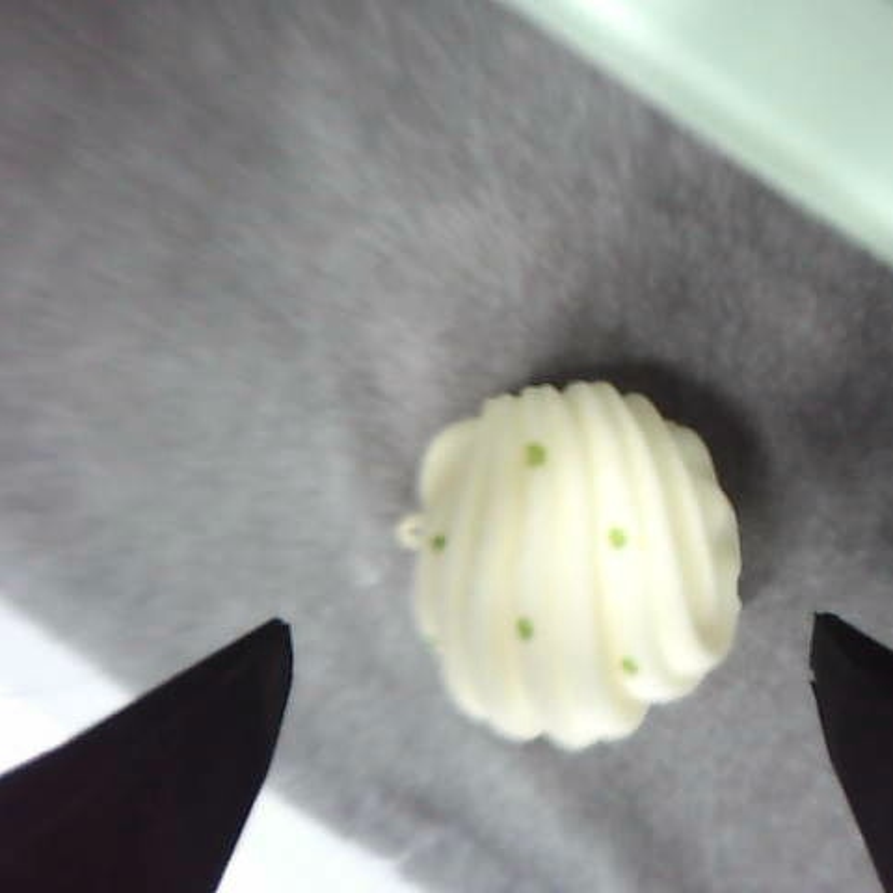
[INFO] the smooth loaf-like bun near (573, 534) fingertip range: 1.8 cm
